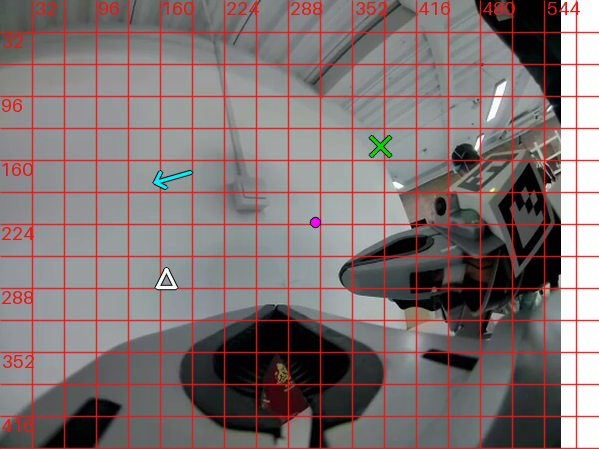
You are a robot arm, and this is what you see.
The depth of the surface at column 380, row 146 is 94.5 inches.
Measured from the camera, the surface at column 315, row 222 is 23.7 inches away.
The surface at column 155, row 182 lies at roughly 12.5 inches from the camera.
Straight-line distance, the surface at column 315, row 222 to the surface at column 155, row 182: 20.0 inches.
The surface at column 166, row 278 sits 10.9 inches from the camera.
